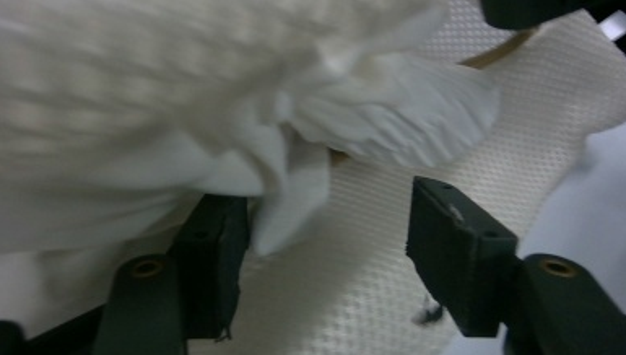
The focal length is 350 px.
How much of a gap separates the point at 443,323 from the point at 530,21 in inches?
4.04

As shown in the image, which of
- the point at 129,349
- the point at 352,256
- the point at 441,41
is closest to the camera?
the point at 129,349

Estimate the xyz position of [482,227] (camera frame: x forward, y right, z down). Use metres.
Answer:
(0.071, 0.034, 0.010)

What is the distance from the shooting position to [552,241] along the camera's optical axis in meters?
0.170

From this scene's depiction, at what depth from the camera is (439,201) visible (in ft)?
0.274

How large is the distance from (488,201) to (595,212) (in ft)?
0.296

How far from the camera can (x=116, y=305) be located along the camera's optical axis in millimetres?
56

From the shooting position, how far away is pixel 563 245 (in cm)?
17.1

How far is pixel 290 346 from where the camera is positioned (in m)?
0.119

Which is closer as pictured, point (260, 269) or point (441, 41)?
point (260, 269)

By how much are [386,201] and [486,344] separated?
0.065 meters

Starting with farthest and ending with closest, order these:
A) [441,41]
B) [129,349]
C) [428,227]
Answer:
[441,41], [428,227], [129,349]

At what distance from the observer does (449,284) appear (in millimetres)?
75

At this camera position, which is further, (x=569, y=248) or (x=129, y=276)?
(x=569, y=248)

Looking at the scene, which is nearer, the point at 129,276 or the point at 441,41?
the point at 129,276

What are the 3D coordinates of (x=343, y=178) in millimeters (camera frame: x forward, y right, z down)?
(126, 11, 0)

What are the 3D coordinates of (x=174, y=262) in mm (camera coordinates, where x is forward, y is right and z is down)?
(67, -27, 17)

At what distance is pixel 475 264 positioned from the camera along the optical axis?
0.223ft

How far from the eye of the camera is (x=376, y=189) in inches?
5.08

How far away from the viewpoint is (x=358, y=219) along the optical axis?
0.123m

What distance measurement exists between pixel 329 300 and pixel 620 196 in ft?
0.604

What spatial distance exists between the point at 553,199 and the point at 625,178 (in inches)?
2.45

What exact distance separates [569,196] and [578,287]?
0.157 meters
